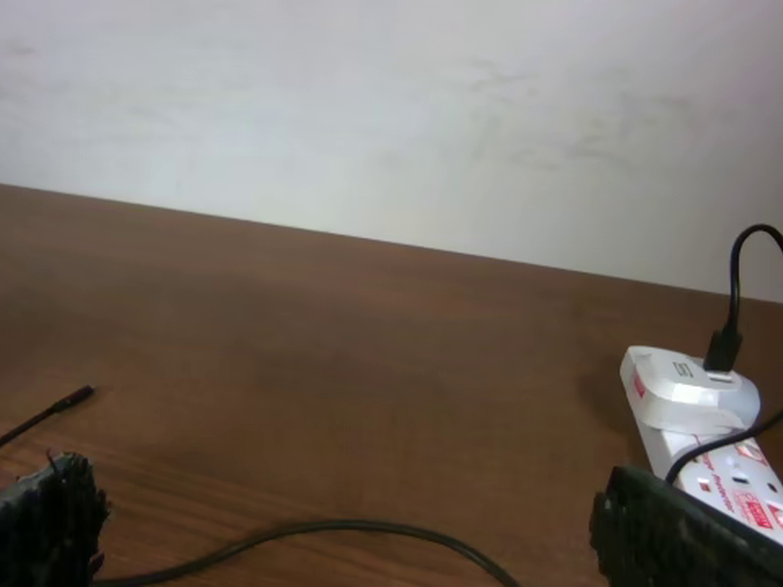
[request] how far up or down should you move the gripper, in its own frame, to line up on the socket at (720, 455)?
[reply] 15.1 centimetres down
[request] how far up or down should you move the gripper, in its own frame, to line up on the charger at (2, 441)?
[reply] 14.5 centimetres down
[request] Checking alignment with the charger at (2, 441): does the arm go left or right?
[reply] left
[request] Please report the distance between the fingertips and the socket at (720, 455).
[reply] approximately 32.1 centimetres
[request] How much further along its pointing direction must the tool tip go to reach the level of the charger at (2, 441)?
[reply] approximately 18.0 centimetres
